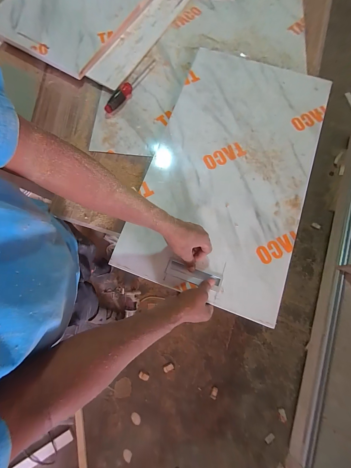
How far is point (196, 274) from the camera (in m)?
0.499
